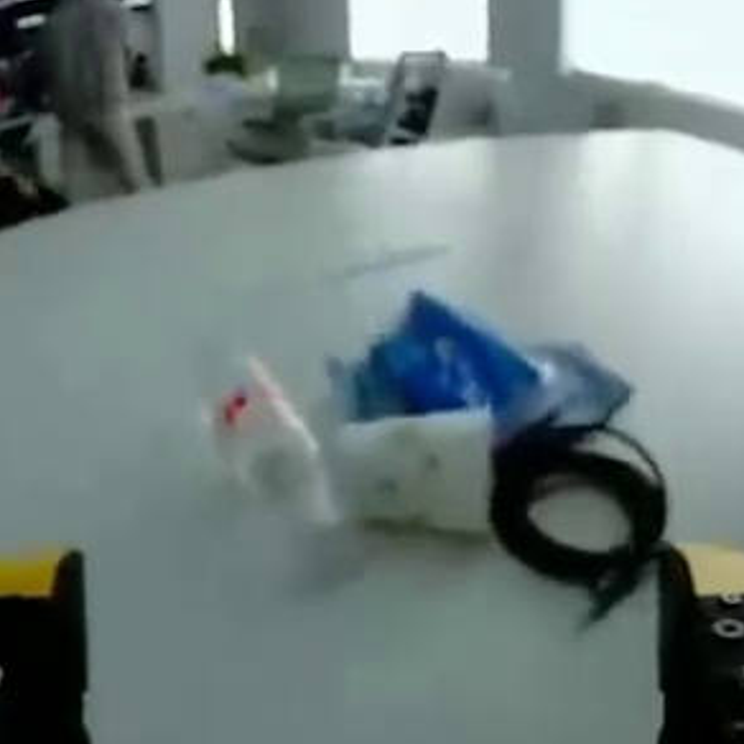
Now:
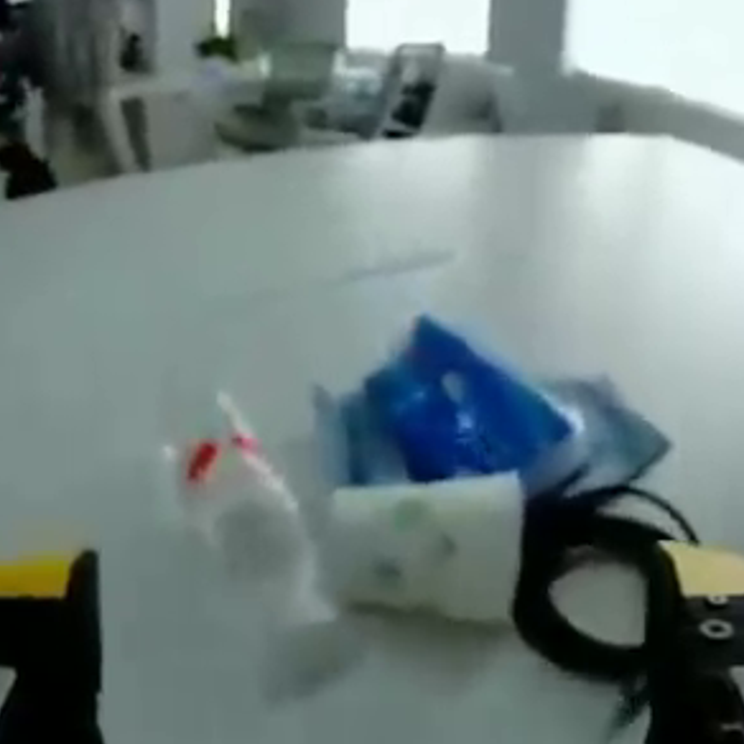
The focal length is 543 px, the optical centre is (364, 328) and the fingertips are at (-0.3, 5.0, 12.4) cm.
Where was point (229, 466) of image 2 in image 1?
[258, 409]
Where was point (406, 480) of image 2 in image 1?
[400, 414]
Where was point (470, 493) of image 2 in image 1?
[450, 421]
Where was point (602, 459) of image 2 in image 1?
[575, 405]
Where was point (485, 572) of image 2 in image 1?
[463, 482]
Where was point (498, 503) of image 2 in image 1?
[472, 427]
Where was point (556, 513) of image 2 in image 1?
[536, 448]
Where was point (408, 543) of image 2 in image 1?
[401, 462]
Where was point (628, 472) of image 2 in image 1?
[598, 415]
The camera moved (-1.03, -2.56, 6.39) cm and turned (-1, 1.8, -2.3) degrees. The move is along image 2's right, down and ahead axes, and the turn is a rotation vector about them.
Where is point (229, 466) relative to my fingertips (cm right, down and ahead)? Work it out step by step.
In image 1: (258, 409)
Lens distortion: small
Without the rotation = (258, 409) rotated by (1, -1.8, 2.3) degrees = (237, 395)
Parallax in y = 395 − 466 = -71 px
Pixels from centre = 395 − 328 = 67 px
Depth = (focal length × move down − pixels from centre × move ahead) / parallax = (543 × (-2.56) − 67 × 6.39) / (-71) = (-1390.08 − 428.13) / (-71) = -1818.21 / (-71) = 25.6 cm
Right of the camera ≈ -6.7 cm
Down from the camera ≈ 6.8 cm
From the fingertips = (right, down, depth) − fingertips = (-6.7, 6.8, 25.6) − (-0.3, 5.0, 12.4) = (-6.4, 1.8, 13.2) cm
Between the fingers? no
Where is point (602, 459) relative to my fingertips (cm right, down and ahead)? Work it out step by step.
In image 1: (575, 405)
Lens distortion: too large to triangulate
Depth ≈ 30.9 cm
Right of the camera ≈ 14.9 cm
Down from the camera ≈ 8.2 cm
From the fingertips = (right, down, depth) − fingertips = (14.9, 8.2, 30.9) − (-0.3, 5.0, 12.4) = (15.2, 3.2, 18.5) cm
Between the fingers? no
